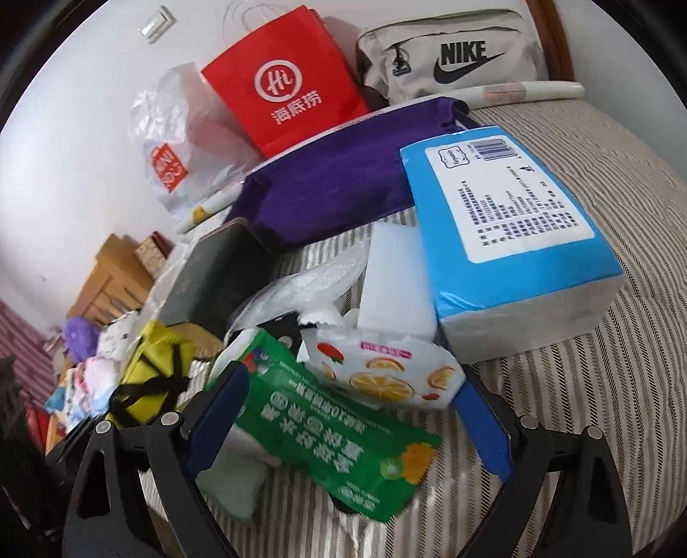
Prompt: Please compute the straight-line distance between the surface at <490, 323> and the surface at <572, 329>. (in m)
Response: approx 0.058 meters

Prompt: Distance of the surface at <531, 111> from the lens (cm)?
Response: Somewhere near 25.5 centimeters.

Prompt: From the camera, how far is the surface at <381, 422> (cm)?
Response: It's about 11.9 centimeters away.

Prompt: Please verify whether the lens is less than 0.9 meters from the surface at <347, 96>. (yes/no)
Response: yes

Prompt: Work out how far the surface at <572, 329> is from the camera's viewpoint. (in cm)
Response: Depth: 9.6 centimeters.

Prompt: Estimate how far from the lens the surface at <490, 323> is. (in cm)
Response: It's 9.2 centimeters away.

